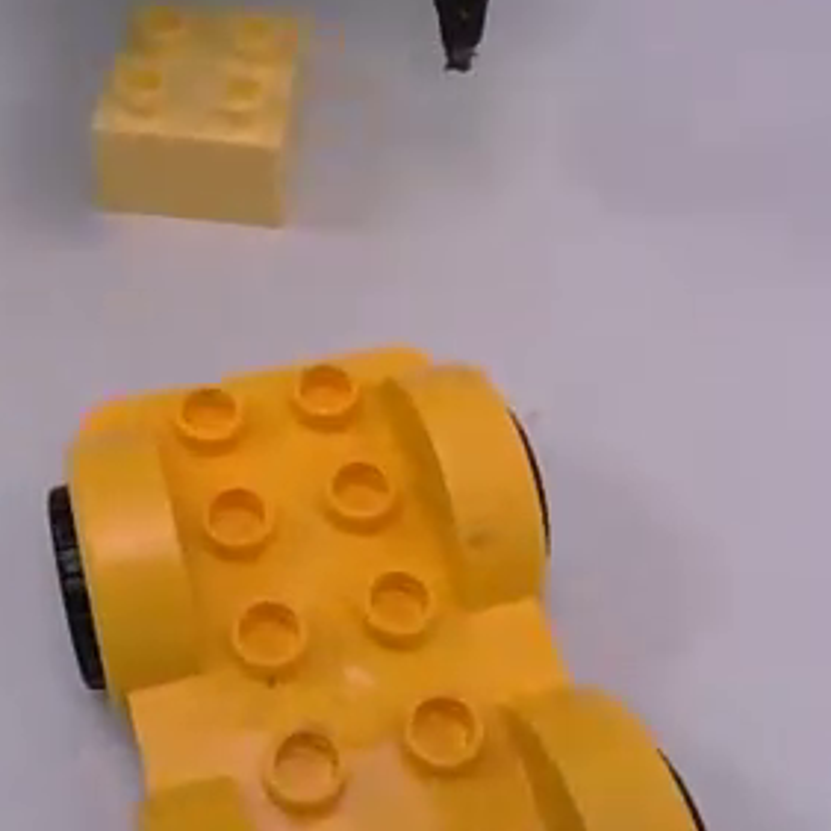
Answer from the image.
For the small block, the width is thirty-three millimetres.
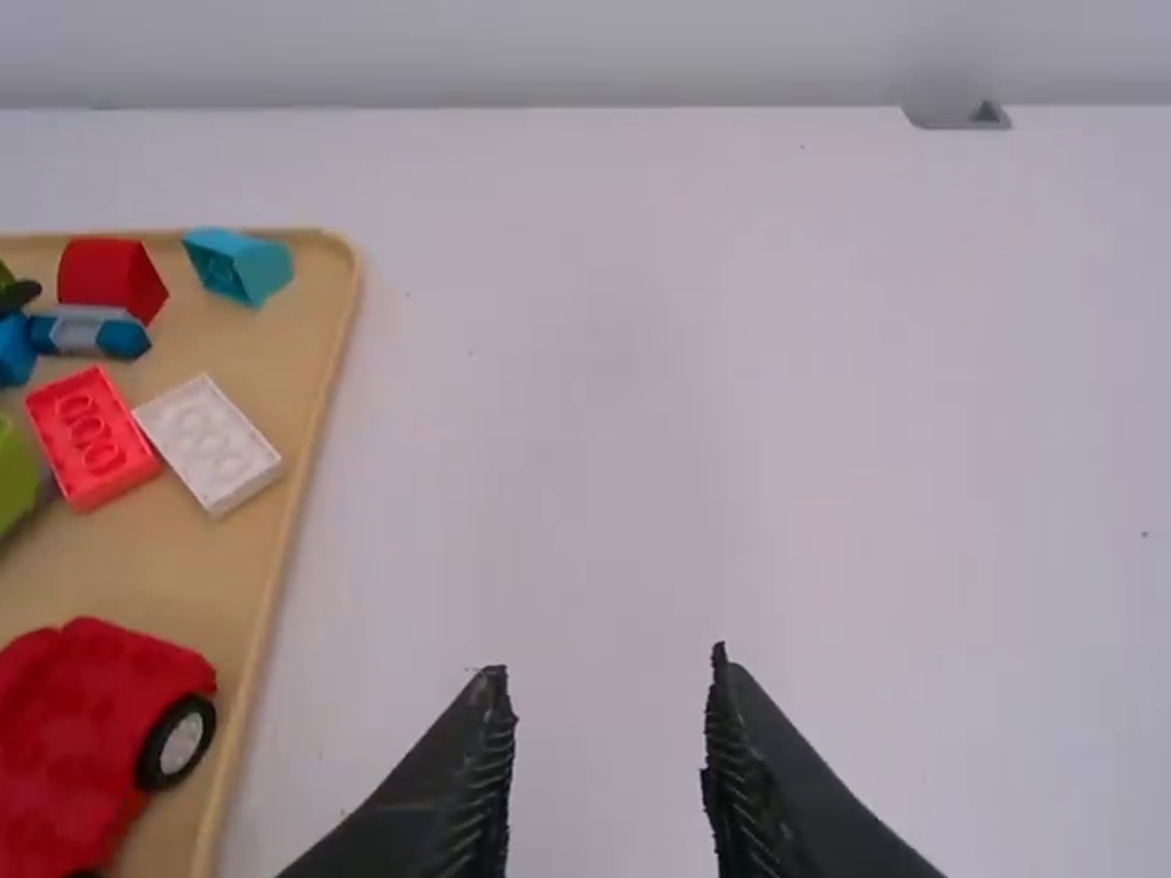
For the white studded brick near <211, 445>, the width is thirty-three millimetres.
